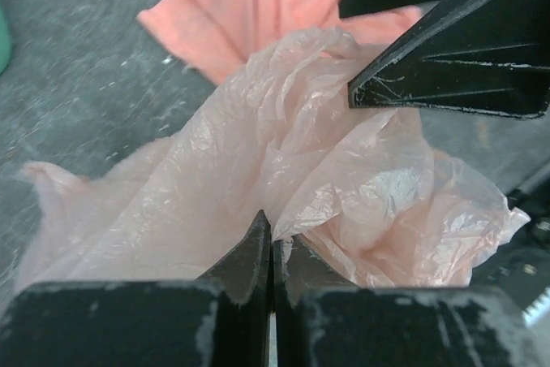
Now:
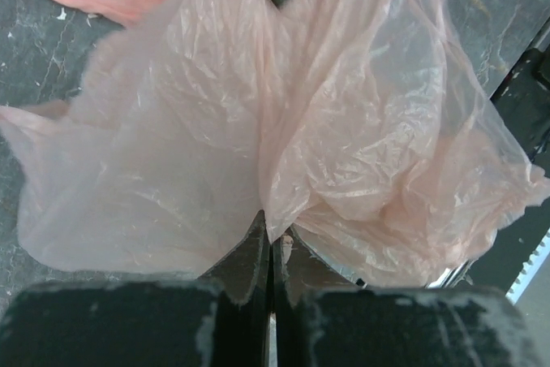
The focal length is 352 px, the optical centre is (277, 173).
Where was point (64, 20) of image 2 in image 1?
[167, 64]
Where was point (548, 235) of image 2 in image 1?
hidden
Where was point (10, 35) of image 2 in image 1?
[124, 63]
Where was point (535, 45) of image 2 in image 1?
[522, 187]
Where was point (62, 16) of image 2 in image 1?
[167, 60]
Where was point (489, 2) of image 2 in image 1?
[493, 144]
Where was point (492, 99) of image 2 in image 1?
hidden
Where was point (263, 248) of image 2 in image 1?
on the gripper
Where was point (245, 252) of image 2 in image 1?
on the gripper
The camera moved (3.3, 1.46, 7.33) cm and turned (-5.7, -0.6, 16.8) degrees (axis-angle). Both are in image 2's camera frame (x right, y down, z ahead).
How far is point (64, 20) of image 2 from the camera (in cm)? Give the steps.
Same point in image 1: (167, 64)
Lens distortion: small
With the camera's turn undone = (167, 64) rotated by (5.7, 0.6, -16.8) degrees = (135, 63)
Parallax in x = 135 − 64 = 71 px
Pixels from centre = 135 − 277 = -142 px
Depth = (focal length × move right − pixels from centre × move ahead) / parallax = (352 × 3.3 − (-142) × 7.33) / 71 = (1161.6 − (-1040.86)) / 71 = 2202.46 / 71 = 31.0 cm
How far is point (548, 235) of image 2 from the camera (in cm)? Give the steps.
Same point in image 1: hidden, so can't triangulate
Depth ≈ 33.0 cm
